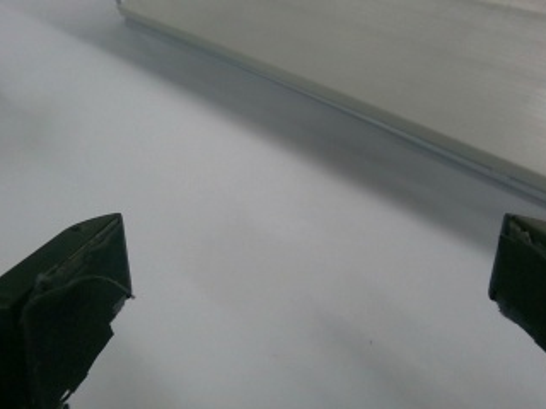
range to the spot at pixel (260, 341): 6 inches
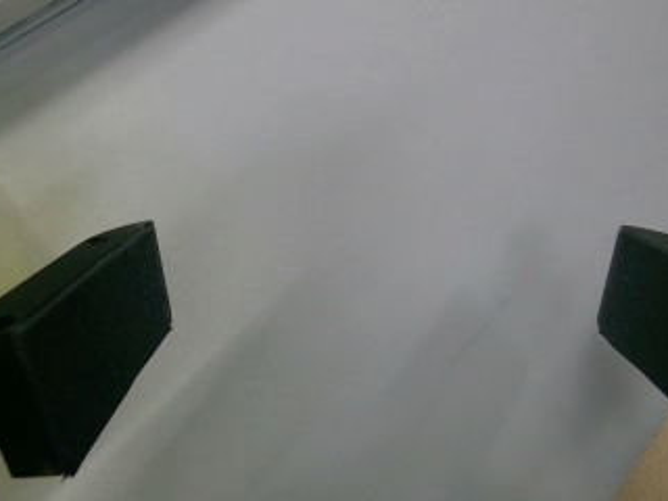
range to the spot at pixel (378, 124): 6 inches
